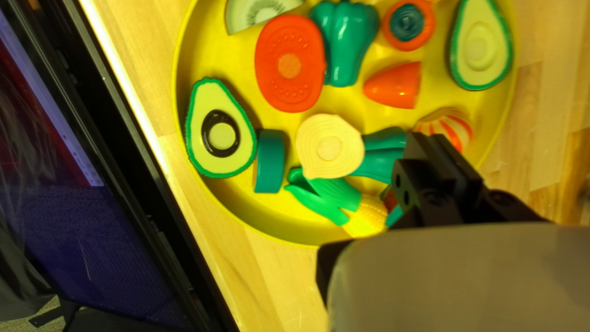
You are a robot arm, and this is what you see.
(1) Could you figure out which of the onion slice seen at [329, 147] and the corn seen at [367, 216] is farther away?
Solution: I think the onion slice.
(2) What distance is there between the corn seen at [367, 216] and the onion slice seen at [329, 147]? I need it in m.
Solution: That's roughly 0.139 metres.
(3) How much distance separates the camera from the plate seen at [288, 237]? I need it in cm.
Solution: The depth is 27.4 centimetres.
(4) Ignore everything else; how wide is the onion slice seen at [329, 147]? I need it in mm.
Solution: Best guess: 48 millimetres.
